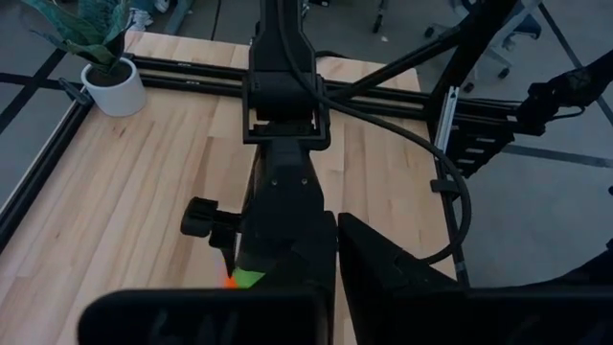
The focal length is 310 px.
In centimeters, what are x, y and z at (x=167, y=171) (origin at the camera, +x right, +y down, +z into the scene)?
(-26.3, -0.8, 57.4)

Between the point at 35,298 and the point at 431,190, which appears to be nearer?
the point at 35,298

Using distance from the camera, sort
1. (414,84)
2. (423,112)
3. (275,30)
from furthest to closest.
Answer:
(414,84) → (423,112) → (275,30)

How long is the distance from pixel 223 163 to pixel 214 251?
0.570 ft

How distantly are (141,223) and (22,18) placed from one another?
247.0 cm

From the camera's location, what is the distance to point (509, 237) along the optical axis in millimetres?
1517

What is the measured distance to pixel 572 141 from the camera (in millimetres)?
1932

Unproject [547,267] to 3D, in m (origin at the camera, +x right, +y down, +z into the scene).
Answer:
(1.129, 0.437, 1.451)

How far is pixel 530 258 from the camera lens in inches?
57.71

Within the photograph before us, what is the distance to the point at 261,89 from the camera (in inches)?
11.12

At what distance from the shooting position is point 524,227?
1554 millimetres

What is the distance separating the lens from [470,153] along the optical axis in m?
0.788

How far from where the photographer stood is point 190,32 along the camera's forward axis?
2.151 metres

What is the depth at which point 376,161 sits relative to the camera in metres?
0.644

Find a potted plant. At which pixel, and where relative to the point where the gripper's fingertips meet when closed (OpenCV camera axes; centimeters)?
(106, 81), offset (-39.7, -19.8, 47.9)

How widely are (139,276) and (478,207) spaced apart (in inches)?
62.76

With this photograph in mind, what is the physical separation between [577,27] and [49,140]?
3799 mm

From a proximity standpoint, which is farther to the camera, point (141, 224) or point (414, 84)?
point (414, 84)
